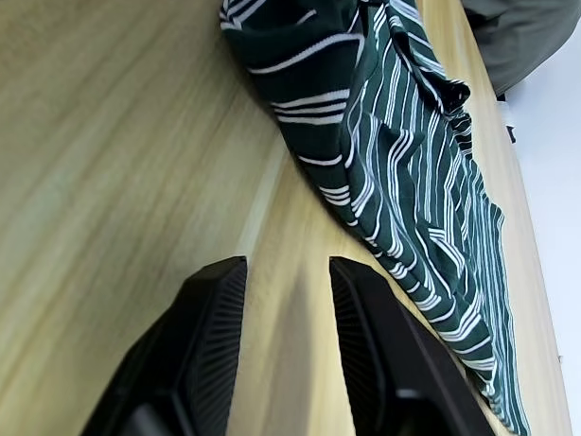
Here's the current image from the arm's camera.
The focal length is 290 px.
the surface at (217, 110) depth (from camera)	0.12m
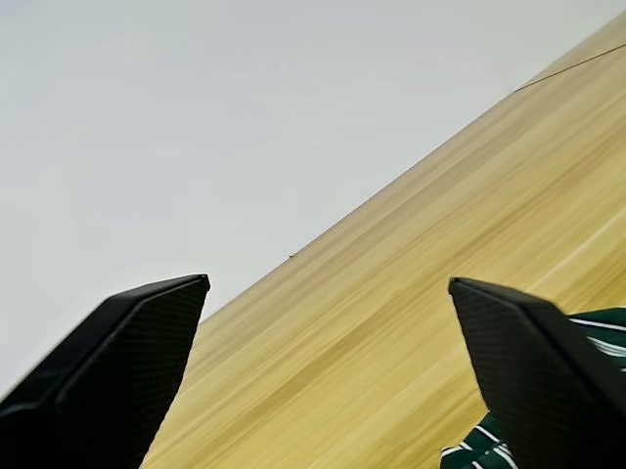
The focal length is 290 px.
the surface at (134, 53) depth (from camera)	0.67m
